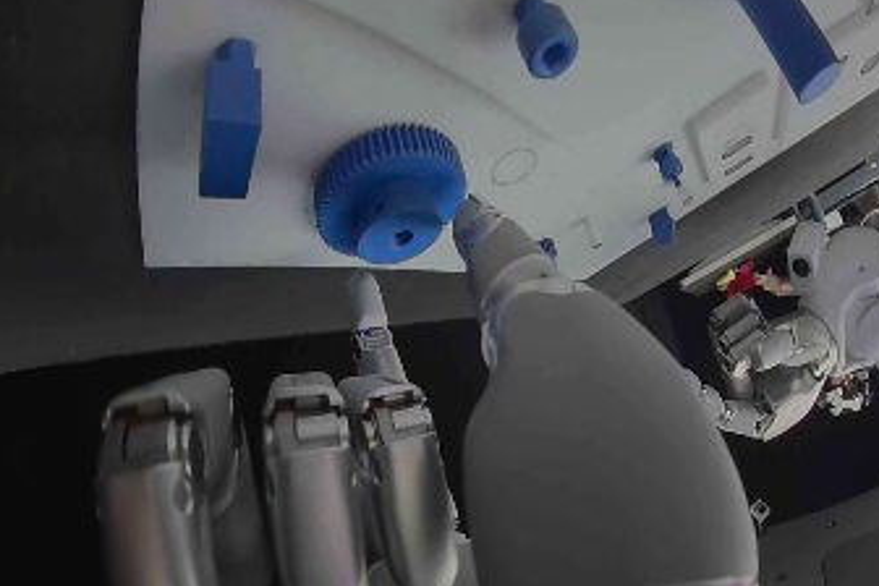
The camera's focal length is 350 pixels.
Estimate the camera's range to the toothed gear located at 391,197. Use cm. about 11.4 cm
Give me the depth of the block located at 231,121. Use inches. about 2.2 in
